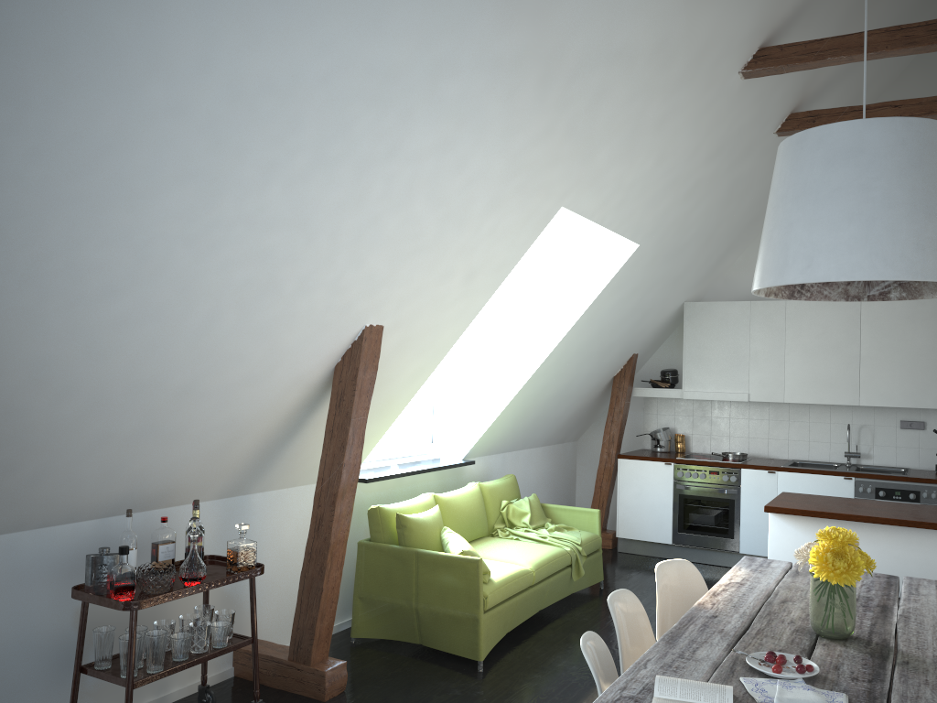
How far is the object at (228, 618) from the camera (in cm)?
370.2
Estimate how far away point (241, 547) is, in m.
3.65
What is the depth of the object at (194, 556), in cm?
343.3
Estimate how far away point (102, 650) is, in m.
3.26
